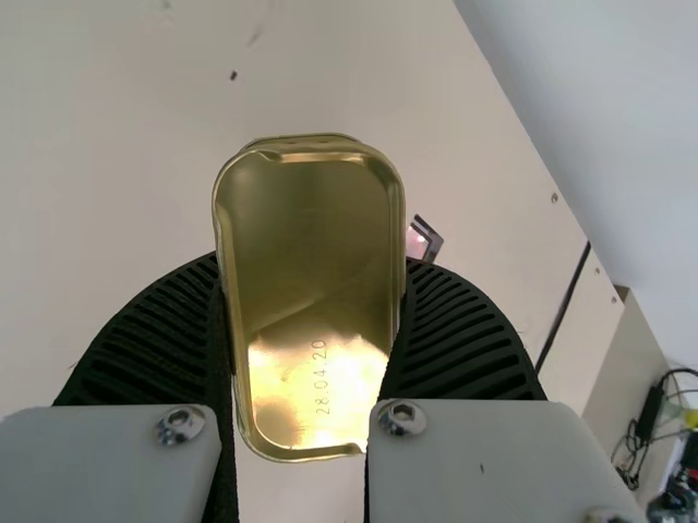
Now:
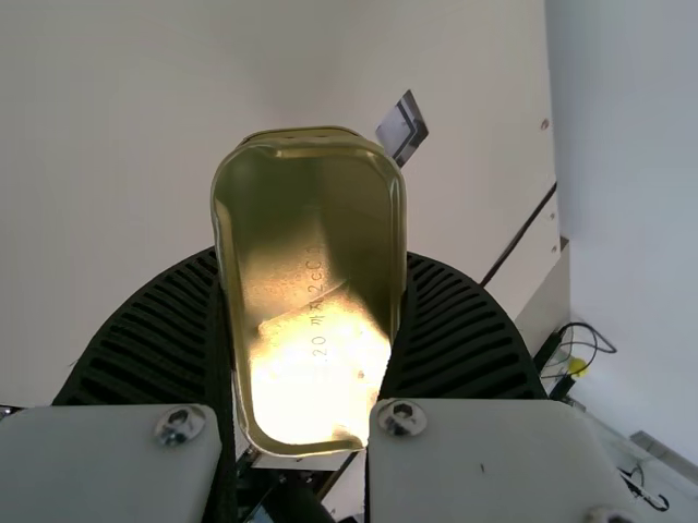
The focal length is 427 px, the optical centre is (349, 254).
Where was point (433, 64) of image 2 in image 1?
[432, 188]
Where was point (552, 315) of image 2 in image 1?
[644, 367]
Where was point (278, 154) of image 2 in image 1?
moved
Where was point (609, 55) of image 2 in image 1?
[590, 130]
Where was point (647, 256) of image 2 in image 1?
out of view
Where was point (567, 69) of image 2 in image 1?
[560, 147]
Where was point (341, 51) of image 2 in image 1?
hidden
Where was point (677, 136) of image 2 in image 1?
[685, 178]
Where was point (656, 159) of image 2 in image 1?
[675, 200]
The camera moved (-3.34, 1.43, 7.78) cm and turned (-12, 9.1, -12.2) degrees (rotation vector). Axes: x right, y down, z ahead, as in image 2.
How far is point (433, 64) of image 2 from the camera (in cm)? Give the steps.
Match in image 1: (432, 188)
Lens distortion: small
With the camera's turn undone = (432, 188) rotated by (12, -9.1, 12.2) degrees = (388, 108)
Disparity in x = 388 - 433 = -45 px
Pixels from centre = 388 - 349 = 39 px
Depth = (focal length * move right - pixels from centre * move ahead) / disparity = (427 * (-3.34) - 39 * 7.78) / (-45) = (-1426.18 - 303.42) / (-45) = -1729.6 / (-45) = 38.4 cm
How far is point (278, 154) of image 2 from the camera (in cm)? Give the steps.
Match in image 1: it moved, so can't triangulate
Estimated depth ~ 9.9 cm
